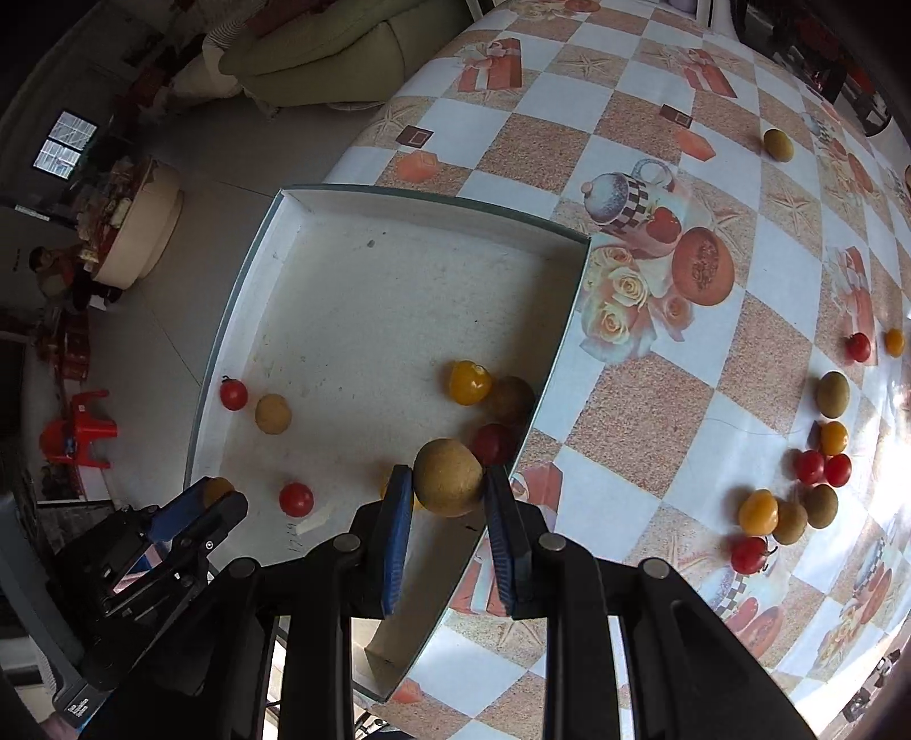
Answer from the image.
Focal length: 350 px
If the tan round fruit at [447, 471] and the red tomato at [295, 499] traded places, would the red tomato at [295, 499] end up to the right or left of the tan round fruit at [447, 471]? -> right
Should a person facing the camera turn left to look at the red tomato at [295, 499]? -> no
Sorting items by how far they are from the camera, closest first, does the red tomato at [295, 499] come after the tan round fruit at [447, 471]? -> yes
